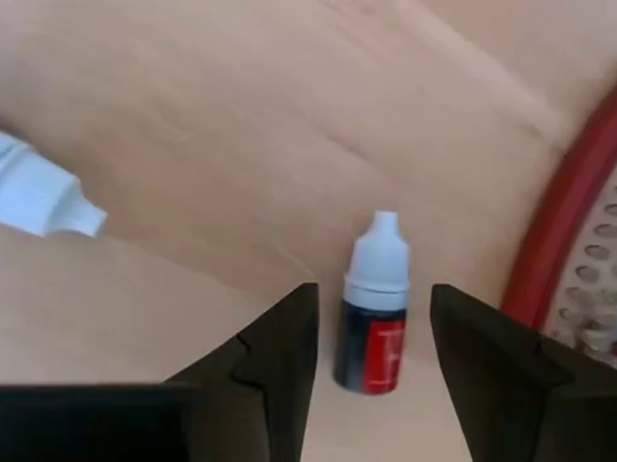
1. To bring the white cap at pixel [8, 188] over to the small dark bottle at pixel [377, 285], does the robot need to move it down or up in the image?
Down.
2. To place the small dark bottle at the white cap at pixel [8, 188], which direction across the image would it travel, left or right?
Left.
